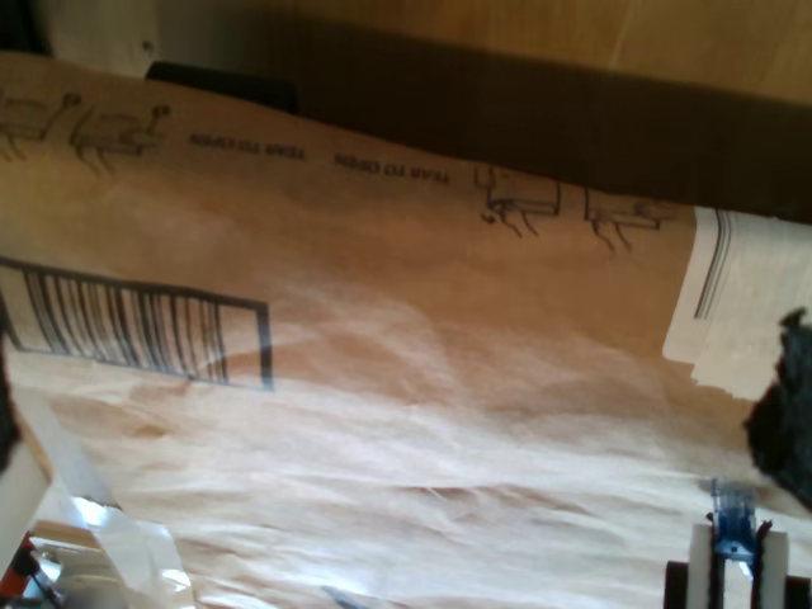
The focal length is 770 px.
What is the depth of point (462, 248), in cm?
17.7
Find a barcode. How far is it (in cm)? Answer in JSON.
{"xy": [138, 331], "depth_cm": 20.3}
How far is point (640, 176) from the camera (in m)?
0.268
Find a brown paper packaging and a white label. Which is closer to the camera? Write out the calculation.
Brown paper packaging: at (382, 382), depth ≈ 20.4 cm
White label: at (742, 317), depth ≈ 17.9 cm
Comparison: 17.9 < 20.4
Closer: white label
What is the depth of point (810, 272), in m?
0.173
